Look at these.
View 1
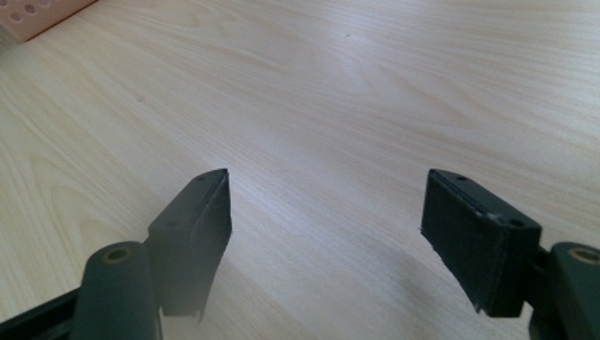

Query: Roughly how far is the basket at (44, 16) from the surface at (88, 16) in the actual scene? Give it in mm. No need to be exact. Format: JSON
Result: {"estimate_mm": 41}
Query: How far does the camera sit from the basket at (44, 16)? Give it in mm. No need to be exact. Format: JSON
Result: {"estimate_mm": 324}
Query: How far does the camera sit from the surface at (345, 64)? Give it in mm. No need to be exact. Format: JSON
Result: {"estimate_mm": 209}
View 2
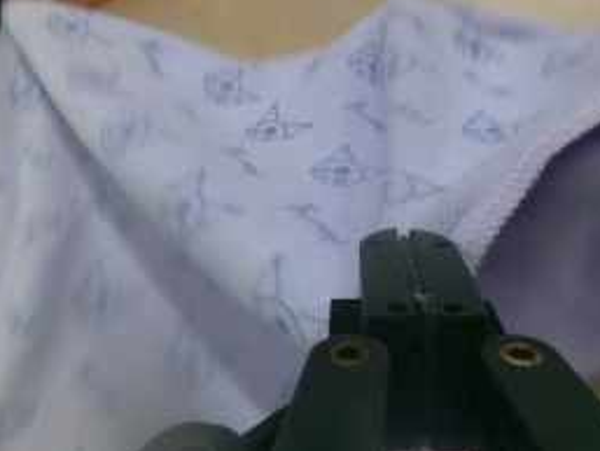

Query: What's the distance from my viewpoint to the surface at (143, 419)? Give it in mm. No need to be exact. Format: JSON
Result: {"estimate_mm": 186}
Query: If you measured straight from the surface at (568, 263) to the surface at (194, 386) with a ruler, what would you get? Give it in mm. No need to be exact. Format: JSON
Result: {"estimate_mm": 143}
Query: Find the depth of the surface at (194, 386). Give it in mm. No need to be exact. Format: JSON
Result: {"estimate_mm": 185}
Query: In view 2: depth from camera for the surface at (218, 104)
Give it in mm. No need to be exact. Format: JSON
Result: {"estimate_mm": 260}
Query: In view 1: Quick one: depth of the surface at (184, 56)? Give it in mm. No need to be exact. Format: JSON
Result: {"estimate_mm": 251}
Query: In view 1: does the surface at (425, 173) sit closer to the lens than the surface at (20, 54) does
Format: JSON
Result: {"estimate": true}
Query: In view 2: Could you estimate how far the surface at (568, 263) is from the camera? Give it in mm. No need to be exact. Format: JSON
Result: {"estimate_mm": 175}
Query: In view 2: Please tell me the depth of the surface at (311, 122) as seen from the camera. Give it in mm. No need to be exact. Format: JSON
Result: {"estimate_mm": 239}
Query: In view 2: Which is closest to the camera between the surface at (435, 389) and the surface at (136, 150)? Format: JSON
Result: {"estimate": "surface at (435, 389)"}
